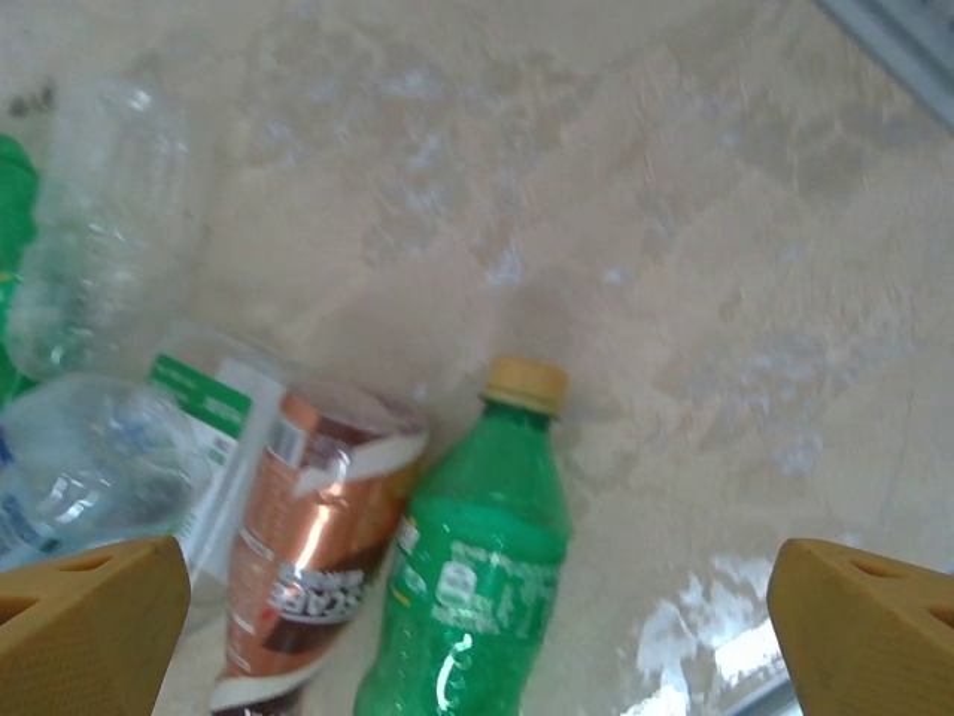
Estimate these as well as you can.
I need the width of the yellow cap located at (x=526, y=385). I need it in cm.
About 1.7 centimetres across.
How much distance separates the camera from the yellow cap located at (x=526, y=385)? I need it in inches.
Somewhere near 8.2 inches.
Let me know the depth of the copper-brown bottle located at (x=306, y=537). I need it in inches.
Maybe 7.9 inches.
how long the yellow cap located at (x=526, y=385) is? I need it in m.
I'd say 0.028 metres.
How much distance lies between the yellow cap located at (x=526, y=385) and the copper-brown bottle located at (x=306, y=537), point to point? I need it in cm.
Roughly 9.3 centimetres.
